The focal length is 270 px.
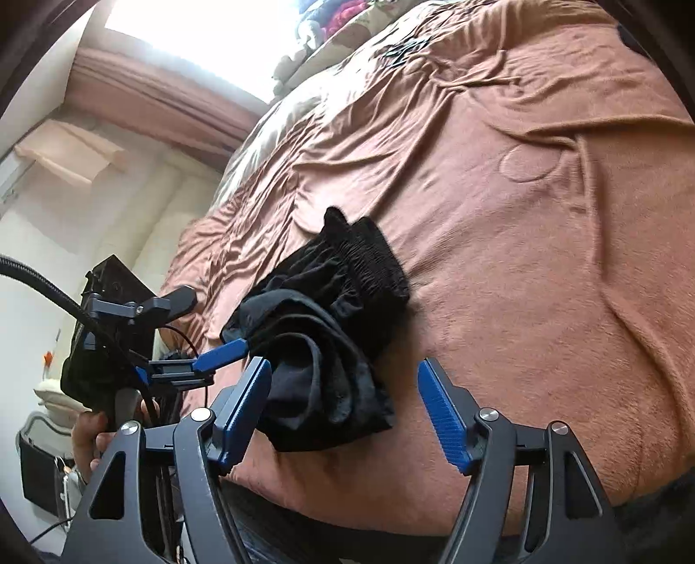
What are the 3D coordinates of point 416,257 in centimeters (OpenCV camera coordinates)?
(6.4, -3.4, 23.2)

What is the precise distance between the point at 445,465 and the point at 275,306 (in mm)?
179

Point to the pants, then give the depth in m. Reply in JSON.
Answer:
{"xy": [329, 321], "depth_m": 0.203}

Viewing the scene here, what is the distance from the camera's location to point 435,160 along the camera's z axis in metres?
0.261

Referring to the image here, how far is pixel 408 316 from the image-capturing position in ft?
0.700

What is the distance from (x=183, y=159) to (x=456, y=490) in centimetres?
215.0

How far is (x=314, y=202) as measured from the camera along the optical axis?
45.8cm

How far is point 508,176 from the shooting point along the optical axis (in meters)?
0.183

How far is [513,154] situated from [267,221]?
57.9 centimetres

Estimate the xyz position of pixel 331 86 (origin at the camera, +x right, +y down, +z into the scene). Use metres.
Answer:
(-0.054, -0.846, 0.851)

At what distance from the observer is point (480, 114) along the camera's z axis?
0.742ft

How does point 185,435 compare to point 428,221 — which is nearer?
point 185,435

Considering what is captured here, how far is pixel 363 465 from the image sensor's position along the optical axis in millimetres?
183

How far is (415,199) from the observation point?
26.1 cm

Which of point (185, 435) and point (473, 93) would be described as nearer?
point (185, 435)

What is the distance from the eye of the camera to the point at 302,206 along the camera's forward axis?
494mm

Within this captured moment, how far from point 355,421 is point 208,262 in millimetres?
916

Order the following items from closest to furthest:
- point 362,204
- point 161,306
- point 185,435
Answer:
point 185,435, point 161,306, point 362,204
